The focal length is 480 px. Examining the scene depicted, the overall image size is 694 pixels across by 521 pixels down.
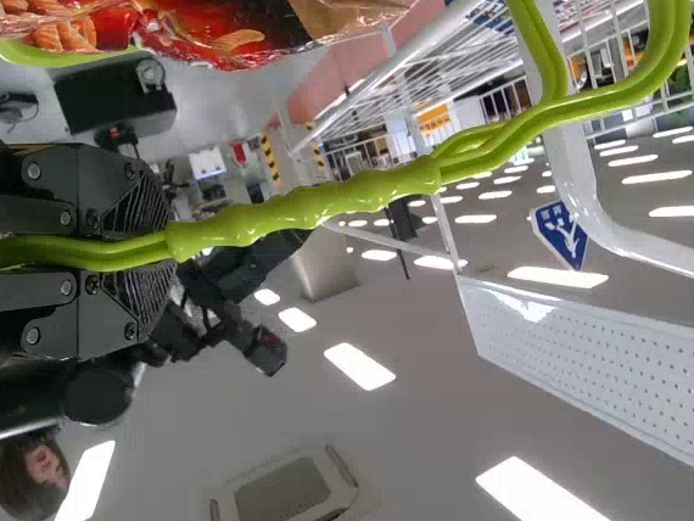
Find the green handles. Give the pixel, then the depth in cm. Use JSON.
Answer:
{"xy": [314, 205], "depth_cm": 15.1}

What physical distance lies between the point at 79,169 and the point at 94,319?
48mm

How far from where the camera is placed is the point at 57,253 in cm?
13.8

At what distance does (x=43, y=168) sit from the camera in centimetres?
13.6

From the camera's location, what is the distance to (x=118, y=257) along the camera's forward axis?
14.5 cm

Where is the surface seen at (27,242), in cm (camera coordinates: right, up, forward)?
(-9.2, 0.5, 13.4)

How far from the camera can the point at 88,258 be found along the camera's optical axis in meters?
0.142

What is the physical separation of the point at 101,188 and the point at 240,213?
4.7 centimetres

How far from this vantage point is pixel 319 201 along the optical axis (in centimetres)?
15.2

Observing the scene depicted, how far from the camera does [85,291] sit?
14.7 centimetres

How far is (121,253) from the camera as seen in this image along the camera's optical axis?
14.5cm

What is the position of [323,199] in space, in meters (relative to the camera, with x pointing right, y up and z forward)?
(-0.008, 0.020, 0.152)

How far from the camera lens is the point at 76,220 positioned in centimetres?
14.3
